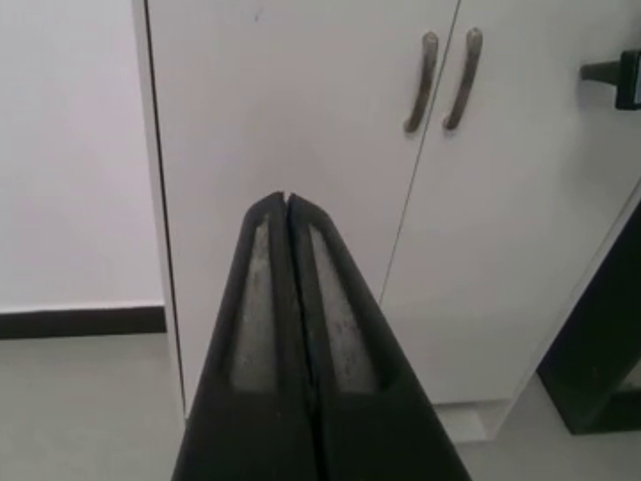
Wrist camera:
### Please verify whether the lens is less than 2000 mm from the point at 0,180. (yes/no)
yes

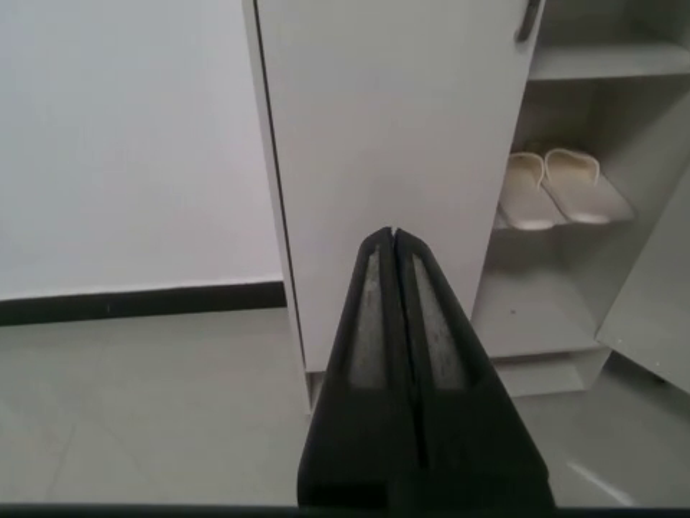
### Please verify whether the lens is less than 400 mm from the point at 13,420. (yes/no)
no

